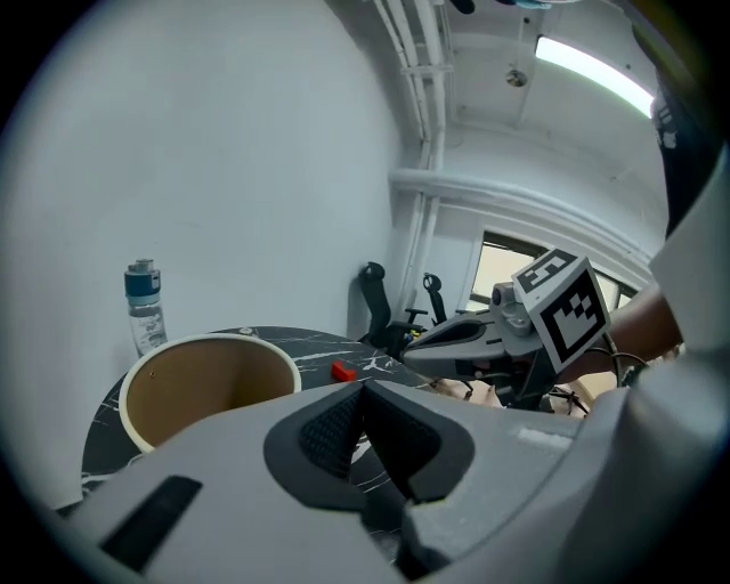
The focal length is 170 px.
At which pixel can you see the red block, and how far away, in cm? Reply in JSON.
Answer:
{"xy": [342, 370], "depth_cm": 43.6}

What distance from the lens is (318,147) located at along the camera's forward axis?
2.500 feet

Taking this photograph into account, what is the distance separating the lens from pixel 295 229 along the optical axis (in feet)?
2.703

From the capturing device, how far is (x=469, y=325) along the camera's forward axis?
0.572 feet

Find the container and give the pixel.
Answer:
[207,381]

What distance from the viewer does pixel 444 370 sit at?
0.143 meters

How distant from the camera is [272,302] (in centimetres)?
79.8

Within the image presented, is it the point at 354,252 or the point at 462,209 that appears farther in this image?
the point at 462,209

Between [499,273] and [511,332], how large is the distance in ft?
8.150

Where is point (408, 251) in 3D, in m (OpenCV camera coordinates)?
(0.525, -0.492, 1.951)

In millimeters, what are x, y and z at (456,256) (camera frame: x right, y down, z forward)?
(1143, -462, 1950)

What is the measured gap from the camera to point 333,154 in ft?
2.882

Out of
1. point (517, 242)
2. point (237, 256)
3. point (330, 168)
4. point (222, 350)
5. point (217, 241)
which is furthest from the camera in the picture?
point (517, 242)

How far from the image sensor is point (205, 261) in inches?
18.59

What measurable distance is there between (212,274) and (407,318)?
190.6 cm

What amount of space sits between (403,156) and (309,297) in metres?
2.125

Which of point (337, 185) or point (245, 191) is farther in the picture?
point (337, 185)

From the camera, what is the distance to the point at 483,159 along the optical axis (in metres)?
1.498

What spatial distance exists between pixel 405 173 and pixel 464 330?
1.995 meters
